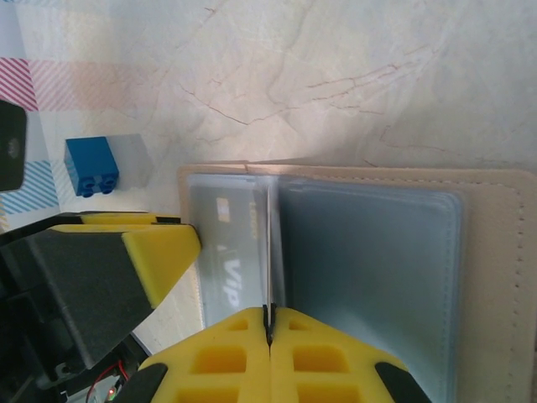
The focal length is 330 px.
To grasp the blue block, the gripper must open about 3.7cm.
Looking through the camera, the blue block is about 27.1cm away.
